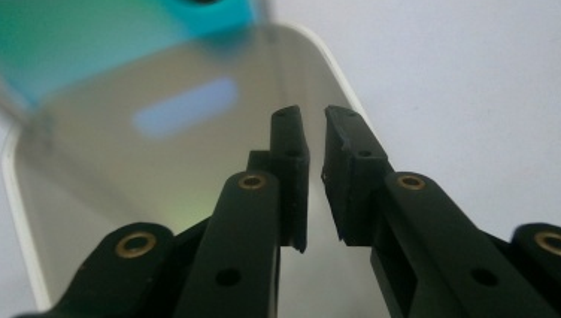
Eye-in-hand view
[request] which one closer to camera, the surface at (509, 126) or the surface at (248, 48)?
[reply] The surface at (248, 48)
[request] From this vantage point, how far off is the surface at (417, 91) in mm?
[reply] Approximately 199 mm
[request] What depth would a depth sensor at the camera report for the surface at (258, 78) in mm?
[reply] Approximately 121 mm
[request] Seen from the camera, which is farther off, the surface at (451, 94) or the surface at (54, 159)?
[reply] The surface at (451, 94)
